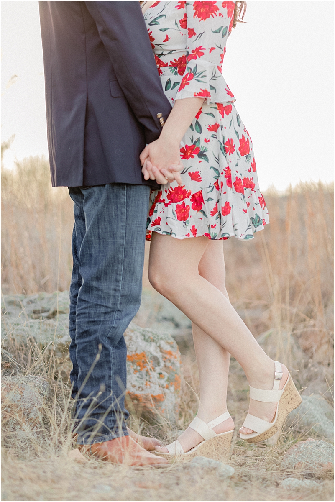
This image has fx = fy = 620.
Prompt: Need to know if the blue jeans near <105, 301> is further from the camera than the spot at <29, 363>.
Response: nope

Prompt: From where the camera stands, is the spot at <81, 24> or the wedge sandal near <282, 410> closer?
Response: the spot at <81, 24>

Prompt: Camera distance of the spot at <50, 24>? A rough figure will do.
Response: about 6 feet

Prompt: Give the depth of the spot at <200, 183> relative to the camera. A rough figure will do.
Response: about 6 feet

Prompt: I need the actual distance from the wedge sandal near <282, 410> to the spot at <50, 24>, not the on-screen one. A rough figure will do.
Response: about 5 feet

